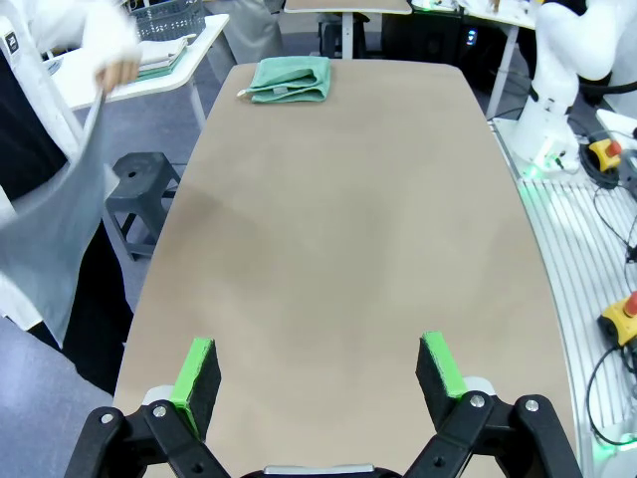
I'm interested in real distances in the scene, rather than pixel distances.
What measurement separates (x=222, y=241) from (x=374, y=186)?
0.258 m

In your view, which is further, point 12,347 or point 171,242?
point 12,347

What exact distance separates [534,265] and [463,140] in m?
0.291

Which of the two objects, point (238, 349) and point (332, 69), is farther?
point (332, 69)

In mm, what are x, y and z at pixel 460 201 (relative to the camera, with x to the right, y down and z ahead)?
(234, -73, 555)

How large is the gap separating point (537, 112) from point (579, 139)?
0.982 ft

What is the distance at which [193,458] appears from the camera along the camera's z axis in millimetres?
74

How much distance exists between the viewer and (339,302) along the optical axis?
0.464 m

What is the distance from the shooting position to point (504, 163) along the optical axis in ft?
1.991

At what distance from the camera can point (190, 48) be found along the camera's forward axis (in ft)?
3.256

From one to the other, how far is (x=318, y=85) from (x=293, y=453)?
677mm

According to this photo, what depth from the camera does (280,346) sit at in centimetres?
43.3

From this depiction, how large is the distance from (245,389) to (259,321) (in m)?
0.092

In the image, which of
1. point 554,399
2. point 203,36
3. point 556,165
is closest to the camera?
point 554,399

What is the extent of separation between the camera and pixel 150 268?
20.03 inches

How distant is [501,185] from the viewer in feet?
1.882

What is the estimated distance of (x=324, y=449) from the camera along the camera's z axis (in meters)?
0.358

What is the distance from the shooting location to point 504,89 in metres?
2.209

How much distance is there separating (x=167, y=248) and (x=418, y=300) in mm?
377

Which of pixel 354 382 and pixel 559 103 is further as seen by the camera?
pixel 559 103

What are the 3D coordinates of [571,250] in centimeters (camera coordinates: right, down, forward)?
(55.5, 0.9, 64.9)

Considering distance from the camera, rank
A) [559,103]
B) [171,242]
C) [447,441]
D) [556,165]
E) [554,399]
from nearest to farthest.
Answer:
1. [447,441]
2. [554,399]
3. [171,242]
4. [559,103]
5. [556,165]

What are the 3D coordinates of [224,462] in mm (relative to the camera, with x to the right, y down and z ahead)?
(-104, 245, 351)
